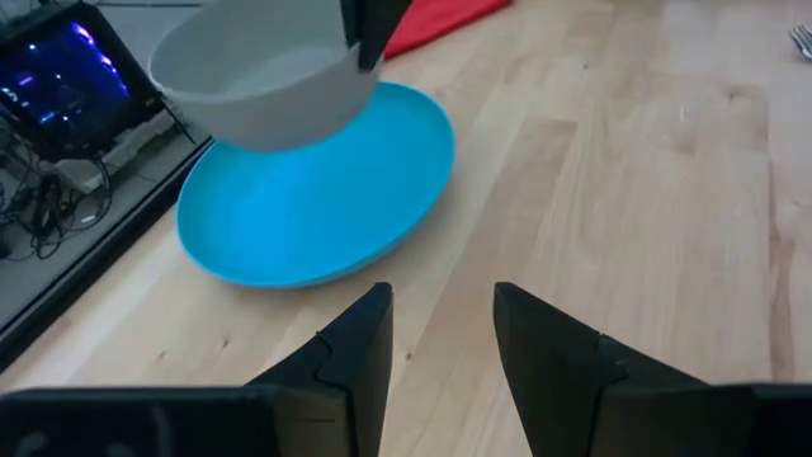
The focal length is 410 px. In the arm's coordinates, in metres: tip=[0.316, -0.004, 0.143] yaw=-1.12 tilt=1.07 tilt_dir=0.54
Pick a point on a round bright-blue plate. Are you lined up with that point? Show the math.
Round bright-blue plate: at (294, 215)
Where the gripper would land if lowered vertically: (473, 451)
Offset right in the picture ≈ -0.140 m
Offset up in the picture ≈ 0.198 m
Picture right, in the arm's axes = (cos(yaw), sin(yaw)) = (cos(-1.12), sin(-1.12)) = (0.436, -0.900)
Picture up, in the arm's axes = (-sin(yaw), cos(yaw)) = (0.900, 0.436)
Move = offset right × picture right + offset up × picture up = -0.140 × (0.436, -0.900) + 0.198 × (0.900, 0.436) = (0.117, 0.212) m
Goal = tip + move = (0.316, -0.004) + (0.117, 0.212) = (0.433, 0.208) m
Distance to move = √(0.117² + 0.212²) = 0.242 m
Lined up (within 0.02 m)? 0.242 ≥ 0.02, so no
